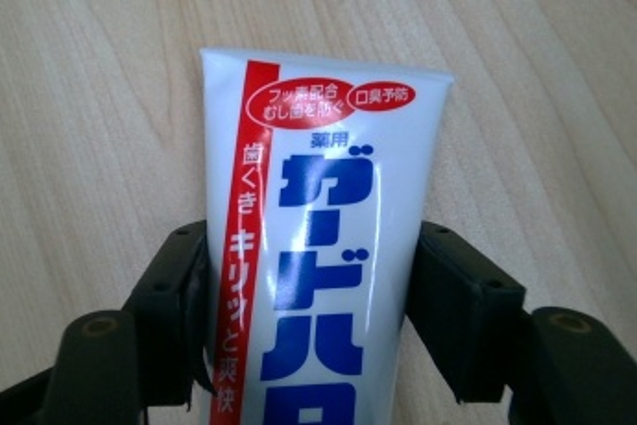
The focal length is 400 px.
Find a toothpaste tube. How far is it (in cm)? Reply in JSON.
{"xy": [322, 124], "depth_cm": 7.6}
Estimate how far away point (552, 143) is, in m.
0.11
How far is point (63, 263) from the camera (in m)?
0.11
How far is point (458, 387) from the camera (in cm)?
7.1
